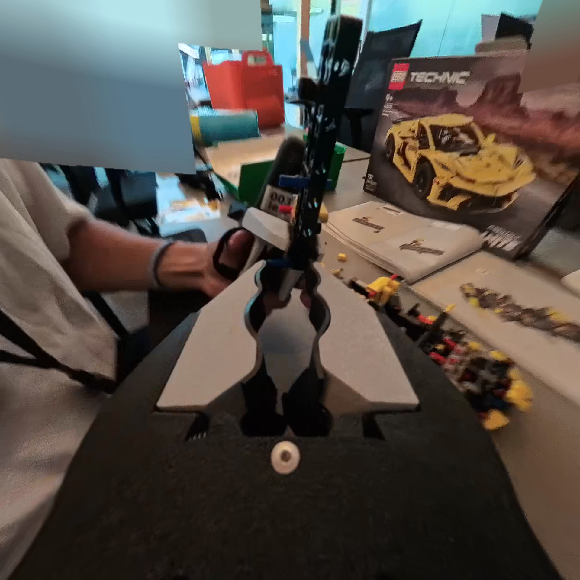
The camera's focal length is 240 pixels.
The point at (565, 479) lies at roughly 200 millimeters from the camera.
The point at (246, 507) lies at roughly 43 millimeters from the camera.
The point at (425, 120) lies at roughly 472 millimeters from the camera.
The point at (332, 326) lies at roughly 88 millimeters from the camera.
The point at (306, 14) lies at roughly 3983 millimeters from the camera.
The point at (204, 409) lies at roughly 63 millimeters from the camera.
